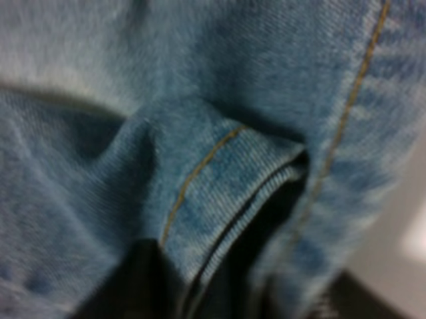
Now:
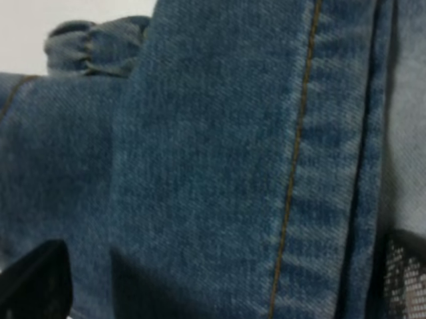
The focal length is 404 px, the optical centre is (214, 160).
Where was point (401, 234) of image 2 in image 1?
on the gripper
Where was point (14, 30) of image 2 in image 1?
out of view
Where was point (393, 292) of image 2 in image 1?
on the gripper
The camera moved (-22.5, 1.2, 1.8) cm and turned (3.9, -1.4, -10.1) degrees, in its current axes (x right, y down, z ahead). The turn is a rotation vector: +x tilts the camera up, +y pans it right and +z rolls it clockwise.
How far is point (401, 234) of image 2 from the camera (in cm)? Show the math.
In image 1: it moves with the camera, so can't triangulate
Depth by eye ≈ 10.4 cm
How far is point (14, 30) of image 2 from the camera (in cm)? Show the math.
In image 1: out of view, so can't triangulate
Depth by eye ≈ 21.2 cm
